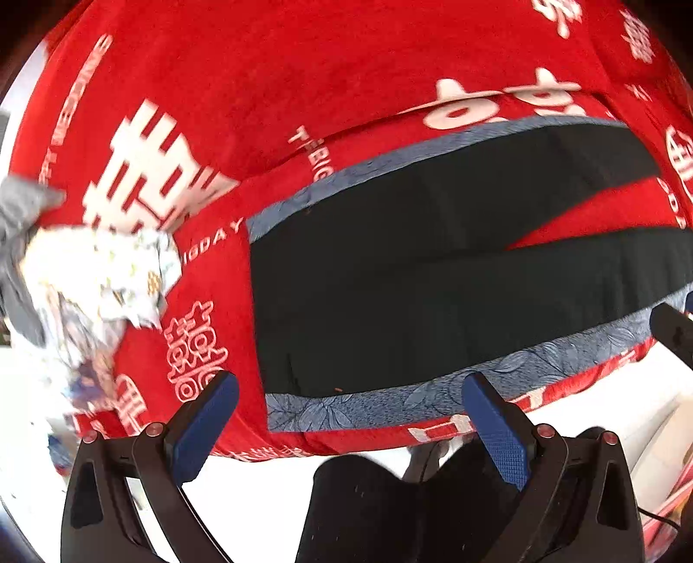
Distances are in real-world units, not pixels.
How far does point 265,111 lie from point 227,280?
300 mm

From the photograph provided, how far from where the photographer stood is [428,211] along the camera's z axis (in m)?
0.327

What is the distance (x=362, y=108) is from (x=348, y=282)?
0.277 m

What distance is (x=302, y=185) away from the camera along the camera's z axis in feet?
1.404

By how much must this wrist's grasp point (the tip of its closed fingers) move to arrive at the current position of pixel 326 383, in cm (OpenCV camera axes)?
(-2.9, 8.4, 21.0)

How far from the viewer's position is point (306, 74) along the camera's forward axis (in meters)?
0.285

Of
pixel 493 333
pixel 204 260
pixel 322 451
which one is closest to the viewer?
pixel 493 333

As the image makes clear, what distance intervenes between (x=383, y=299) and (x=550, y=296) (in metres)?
0.213

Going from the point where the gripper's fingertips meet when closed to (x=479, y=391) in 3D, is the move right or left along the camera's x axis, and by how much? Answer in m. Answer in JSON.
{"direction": "right", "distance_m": 0.052}

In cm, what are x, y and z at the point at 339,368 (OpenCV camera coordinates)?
(-1.2, 9.6, 33.6)

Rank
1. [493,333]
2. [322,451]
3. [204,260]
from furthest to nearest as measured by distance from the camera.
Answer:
[204,260]
[322,451]
[493,333]

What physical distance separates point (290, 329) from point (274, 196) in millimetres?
249

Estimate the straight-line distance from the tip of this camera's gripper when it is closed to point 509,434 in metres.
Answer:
0.083

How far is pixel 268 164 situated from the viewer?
0.448 m

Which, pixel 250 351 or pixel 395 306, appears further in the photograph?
pixel 250 351

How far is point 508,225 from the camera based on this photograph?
284 mm

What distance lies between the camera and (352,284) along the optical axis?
13.76 inches

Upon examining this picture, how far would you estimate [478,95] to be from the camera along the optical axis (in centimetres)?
31.0

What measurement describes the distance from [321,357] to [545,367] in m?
0.292

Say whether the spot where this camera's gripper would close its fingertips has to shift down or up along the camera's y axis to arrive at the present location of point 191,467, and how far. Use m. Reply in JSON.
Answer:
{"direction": "down", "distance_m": 0.025}

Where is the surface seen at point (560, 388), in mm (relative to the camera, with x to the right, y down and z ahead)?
(289, 128, 263)

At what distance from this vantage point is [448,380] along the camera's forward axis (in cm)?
28.6

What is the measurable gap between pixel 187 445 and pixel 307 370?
293 millimetres

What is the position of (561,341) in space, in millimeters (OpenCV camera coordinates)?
(260, 57, 246)

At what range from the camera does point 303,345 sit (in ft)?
1.193

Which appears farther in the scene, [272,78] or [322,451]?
[322,451]

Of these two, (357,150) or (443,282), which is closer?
(443,282)
